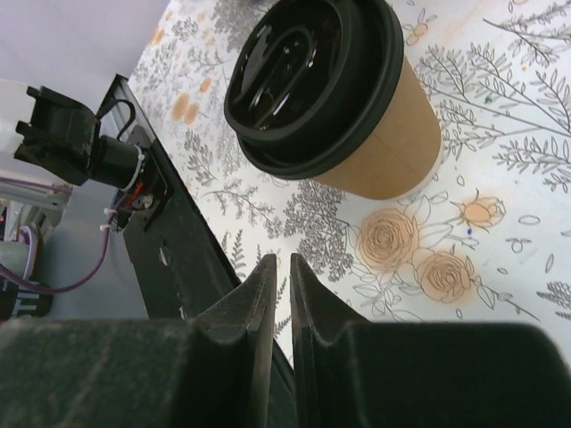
The photo places point (448, 225) at a depth of 7.6 in.
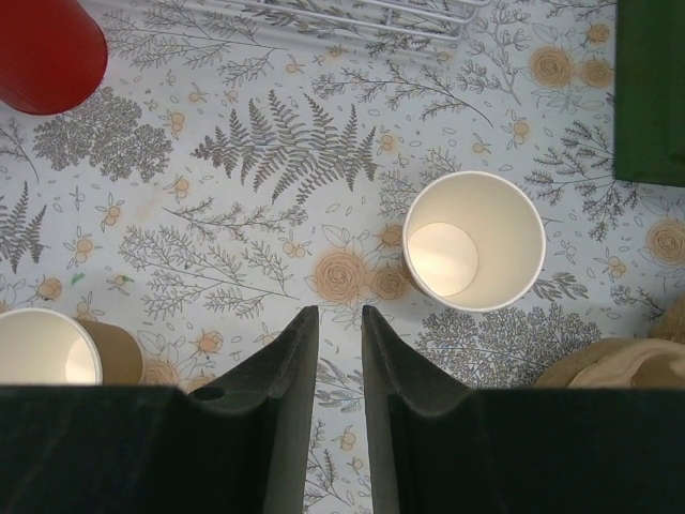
The photo places point (37, 112) at a depth of 14.1 in.
